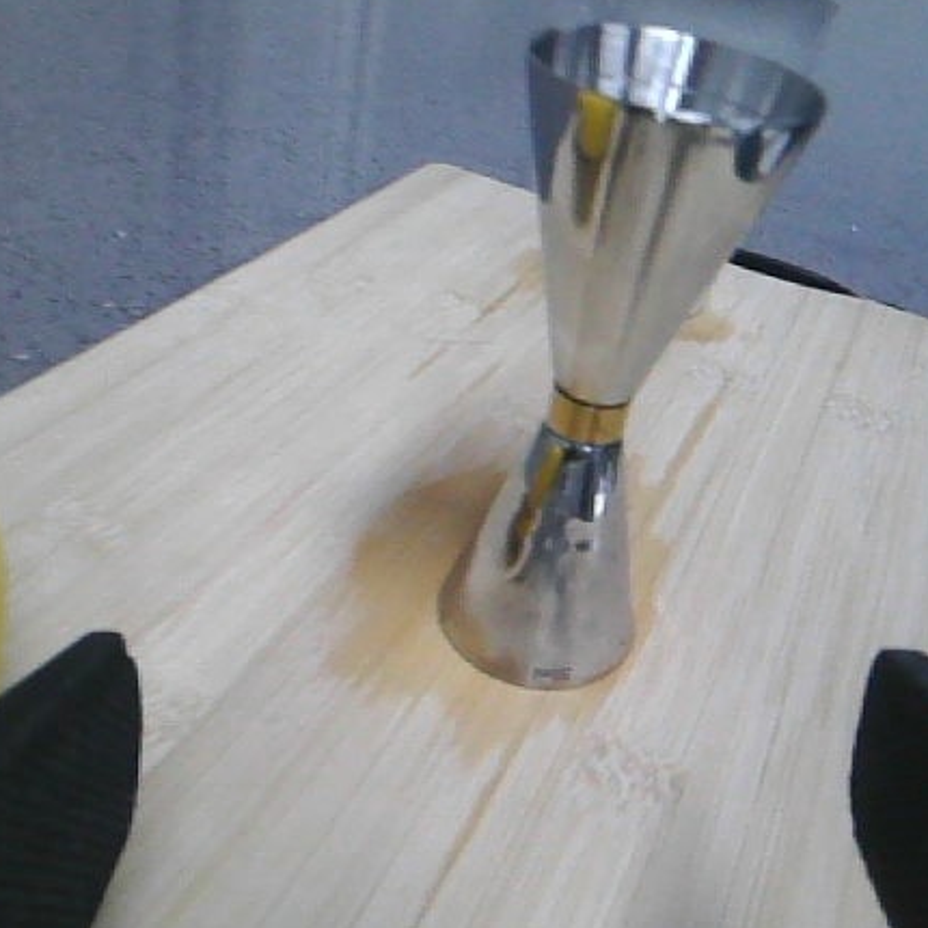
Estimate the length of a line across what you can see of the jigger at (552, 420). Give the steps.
Actual span: about 12.1 cm
Edge pixels: (468, 657), (691, 36)
Span in pixels = sqrt((691 - 468)^2 + (657 - 36)^2) = 660 px
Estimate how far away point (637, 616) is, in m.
0.228
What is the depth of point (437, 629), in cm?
21.6
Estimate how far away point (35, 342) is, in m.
0.308
